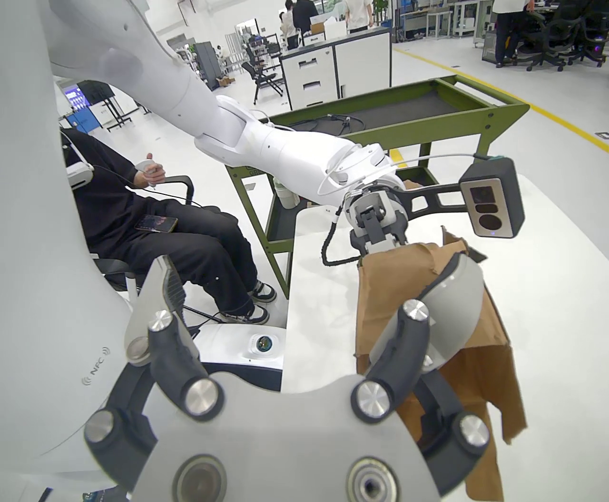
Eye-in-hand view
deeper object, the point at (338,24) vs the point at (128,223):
The point at (338,24)
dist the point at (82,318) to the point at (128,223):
73.1 cm
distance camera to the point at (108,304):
25.1 cm
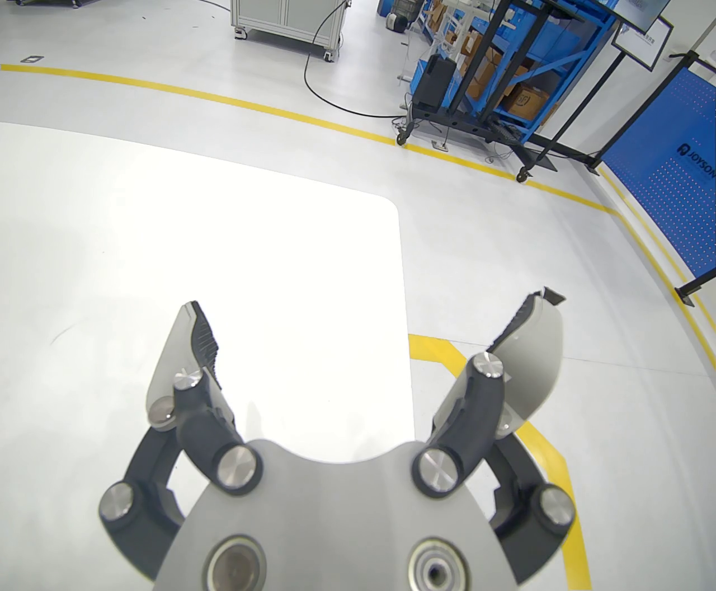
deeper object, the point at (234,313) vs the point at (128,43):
The point at (128,43)
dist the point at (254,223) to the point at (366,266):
15.9 cm
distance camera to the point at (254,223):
35.7 cm
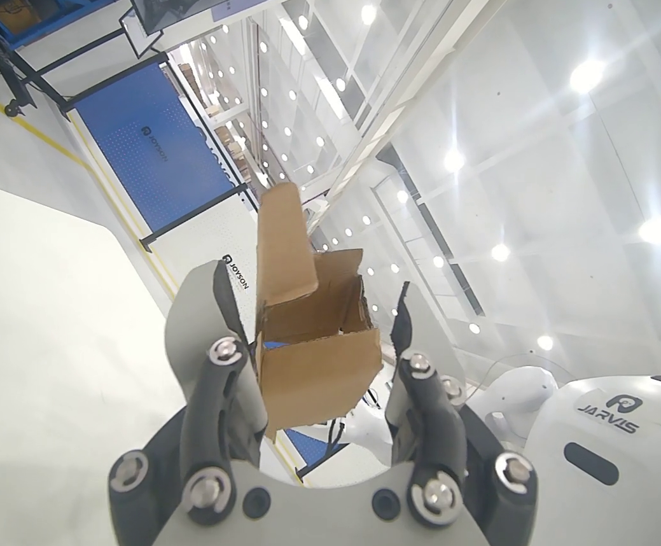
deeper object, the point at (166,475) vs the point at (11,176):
The point at (11,176)
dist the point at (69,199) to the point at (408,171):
476.1 cm
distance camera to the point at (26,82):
204.9 cm
